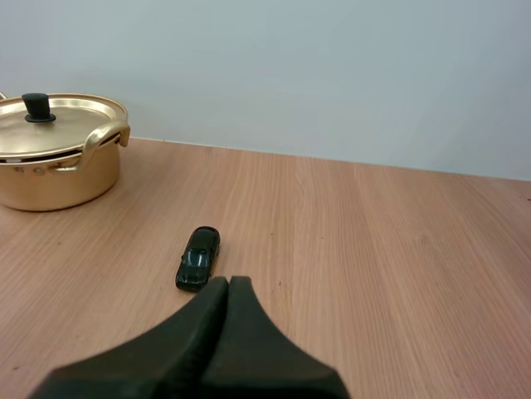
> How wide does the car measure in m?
0.028 metres
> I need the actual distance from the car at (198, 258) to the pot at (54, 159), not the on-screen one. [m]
0.163 metres
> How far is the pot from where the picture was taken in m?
0.292 metres
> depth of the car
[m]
0.276 metres
